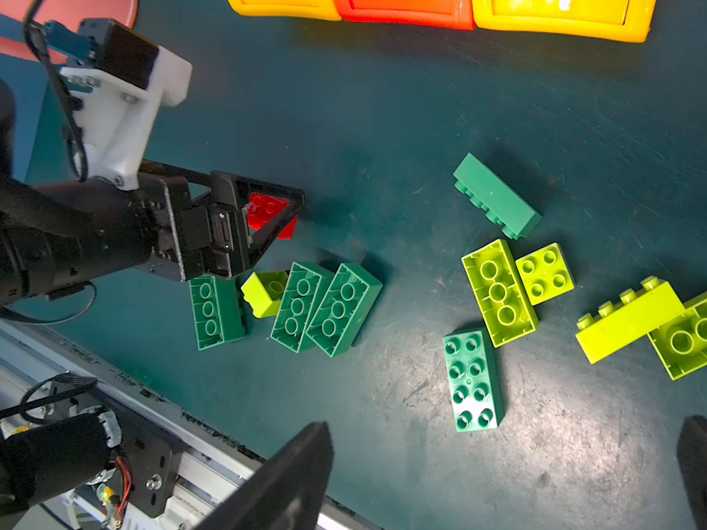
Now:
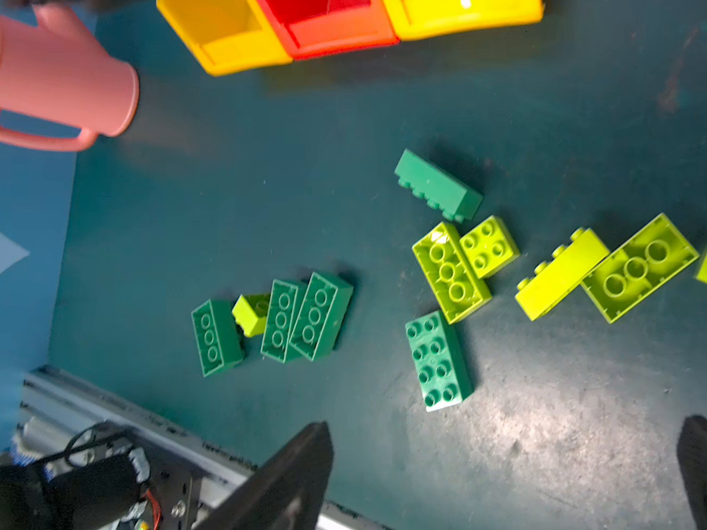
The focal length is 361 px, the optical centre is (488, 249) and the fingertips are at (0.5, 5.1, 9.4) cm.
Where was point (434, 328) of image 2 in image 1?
[476, 348]
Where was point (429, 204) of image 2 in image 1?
[488, 216]
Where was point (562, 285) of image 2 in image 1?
[628, 333]
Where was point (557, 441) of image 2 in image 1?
[589, 480]
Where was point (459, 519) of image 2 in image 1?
out of view
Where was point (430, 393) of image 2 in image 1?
[463, 414]
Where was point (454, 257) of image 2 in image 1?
[508, 278]
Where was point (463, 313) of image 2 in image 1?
[511, 339]
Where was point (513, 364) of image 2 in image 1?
[552, 395]
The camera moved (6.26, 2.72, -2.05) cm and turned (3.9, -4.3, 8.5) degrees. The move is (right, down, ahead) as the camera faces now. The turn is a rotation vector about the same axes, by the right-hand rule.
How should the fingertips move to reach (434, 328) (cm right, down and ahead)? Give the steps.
Match in image 1: (476, 348)
Lens distortion: small
With the camera's turn undone = (476, 348) rotated by (-3.9, 4.3, -8.5) degrees = (520, 374)
Shift in x = 520 - 434 = 86 px
Pixels from centre = 520 - 488 = 32 px
Depth = (focal length * move right - pixels from centre * move ahead) / shift = (361 * 6.26 - 32 * (-2.05)) / 86 = (2259.86 - (-65.6)) / 86 = 2325.46 / 86 = 27.0 cm
Right of the camera ≈ -4.1 cm
Down from the camera ≈ 5.5 cm
Offset = (right, down, depth) - fingertips = (-4.1, 5.5, 27.0) - (0.5, 5.1, 9.4) = (-4.6, 0.4, 17.6) cm
Would the fingertips close on that exact spot? no
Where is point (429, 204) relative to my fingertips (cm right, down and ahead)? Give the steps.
Match in image 1: (488, 216)
Lens distortion: small
With the camera's turn undone = (488, 216) rotated by (-3.9, 4.3, -8.5) degrees = (512, 239)
Shift in x = 512 - 429 = 83 px
Pixels from centre = 512 - 488 = 24 px
Depth = (focal length * move right - pixels from centre * move ahead) / shift = (361 * 6.26 - 24 * (-2.05)) / 83 = (2259.86 - (-49.2)) / 83 = 2309.06 / 83 = 27.8 cm
Right of the camera ≈ -4.6 cm
Down from the camera ≈ -3.2 cm
Offset = (right, down, depth) - fingertips = (-4.6, -3.2, 27.8) - (0.5, 5.1, 9.4) = (-5.1, -8.3, 18.4) cm
Would the fingertips close on that exact spot? no
